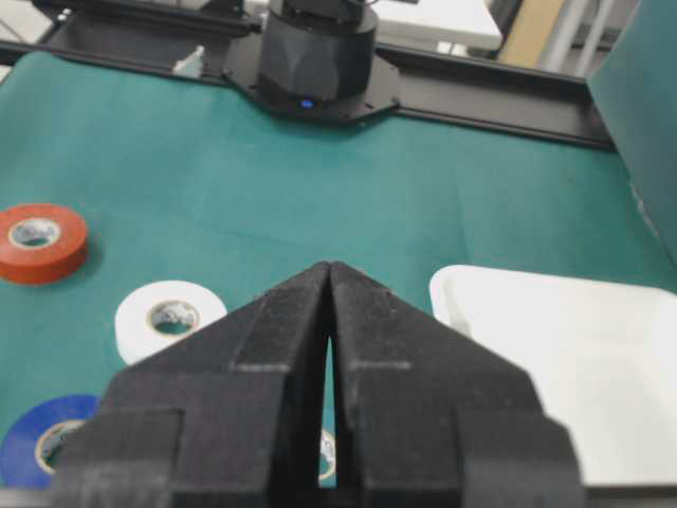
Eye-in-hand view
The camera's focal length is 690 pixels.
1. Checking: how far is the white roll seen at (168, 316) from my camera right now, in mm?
Around 476mm.
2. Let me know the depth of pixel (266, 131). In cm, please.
70.2cm or so.
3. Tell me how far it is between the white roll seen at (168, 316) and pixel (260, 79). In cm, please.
Estimated: 36.1cm.
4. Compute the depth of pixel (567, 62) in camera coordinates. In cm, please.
Roughly 313.4cm.
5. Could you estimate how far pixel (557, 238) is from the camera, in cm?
Pixel (557, 238) sits about 65.1cm away.
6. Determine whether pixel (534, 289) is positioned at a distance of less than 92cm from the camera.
Yep.
